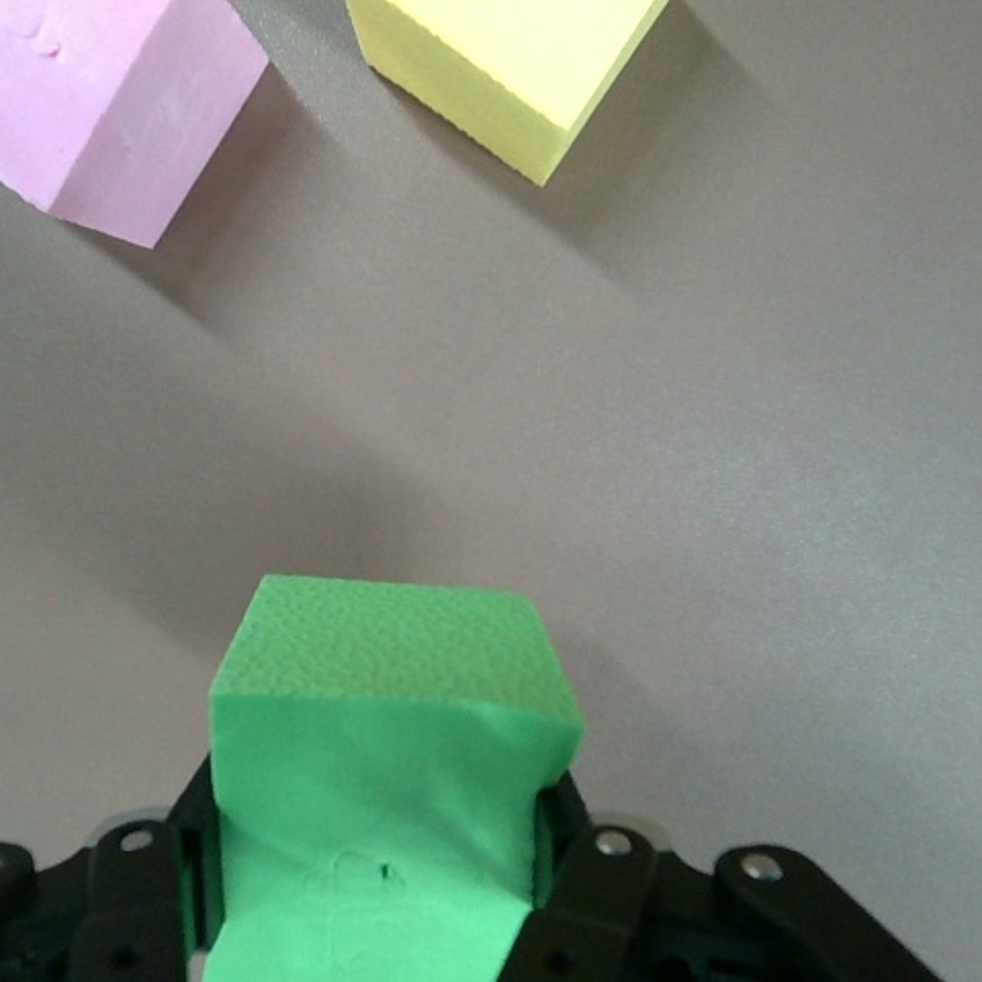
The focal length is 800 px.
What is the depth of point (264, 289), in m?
0.232
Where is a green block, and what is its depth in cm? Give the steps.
Position in the image: (397, 721)
Endpoints: (216, 778), (545, 785)
Span in the image = sqrt((545 - 216)**2 + (785 - 778)**2) = 329 px
Physical span ~ 5.3 cm
Distance from the camera = focal length * physical span / span in the image = 800 * 5.3 / 329 = 12.9 cm
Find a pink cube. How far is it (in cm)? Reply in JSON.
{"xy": [97, 107], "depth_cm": 16.9}
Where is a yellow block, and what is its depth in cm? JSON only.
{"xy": [516, 72], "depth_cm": 16.3}
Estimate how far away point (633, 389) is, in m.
0.231
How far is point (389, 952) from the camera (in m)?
0.133
